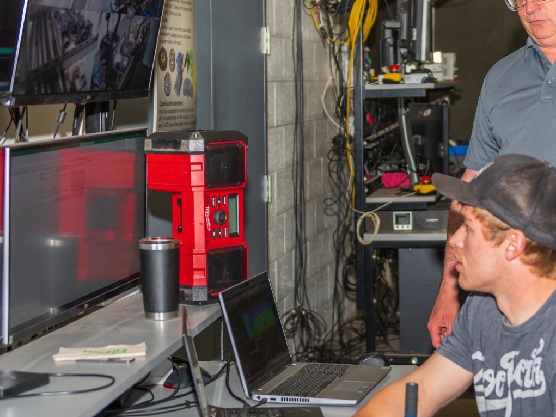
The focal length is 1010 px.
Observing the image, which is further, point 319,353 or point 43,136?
point 319,353

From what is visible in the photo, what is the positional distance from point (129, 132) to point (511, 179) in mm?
1070

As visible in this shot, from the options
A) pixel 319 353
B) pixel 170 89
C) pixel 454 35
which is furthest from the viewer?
pixel 454 35

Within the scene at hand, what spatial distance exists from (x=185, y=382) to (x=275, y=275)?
69.5 inches

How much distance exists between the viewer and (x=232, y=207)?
9.39 ft

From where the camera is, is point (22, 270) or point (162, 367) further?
point (162, 367)

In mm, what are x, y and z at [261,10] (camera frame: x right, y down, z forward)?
(-68, -842, 4321)

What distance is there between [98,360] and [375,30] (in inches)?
172

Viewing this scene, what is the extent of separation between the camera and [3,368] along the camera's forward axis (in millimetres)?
2070

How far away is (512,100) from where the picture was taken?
2.88 m

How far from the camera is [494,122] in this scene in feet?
9.55

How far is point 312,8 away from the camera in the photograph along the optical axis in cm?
512

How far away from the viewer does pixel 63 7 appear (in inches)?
89.0

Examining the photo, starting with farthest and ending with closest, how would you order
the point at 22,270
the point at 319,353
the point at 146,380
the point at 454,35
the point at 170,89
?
the point at 454,35 > the point at 319,353 > the point at 170,89 > the point at 146,380 > the point at 22,270

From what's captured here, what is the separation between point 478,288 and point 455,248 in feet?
0.61

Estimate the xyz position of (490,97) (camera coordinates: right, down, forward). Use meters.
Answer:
(0.63, -0.33, 2.98)

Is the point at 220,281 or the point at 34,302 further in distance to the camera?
the point at 220,281

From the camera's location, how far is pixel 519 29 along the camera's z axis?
6754 mm

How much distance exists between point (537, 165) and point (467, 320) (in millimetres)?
419

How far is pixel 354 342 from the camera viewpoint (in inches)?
215

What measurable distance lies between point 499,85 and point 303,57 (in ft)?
6.92

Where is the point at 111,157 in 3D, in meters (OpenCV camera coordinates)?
(-0.41, -0.13, 2.52)

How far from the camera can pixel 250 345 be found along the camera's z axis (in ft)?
8.27
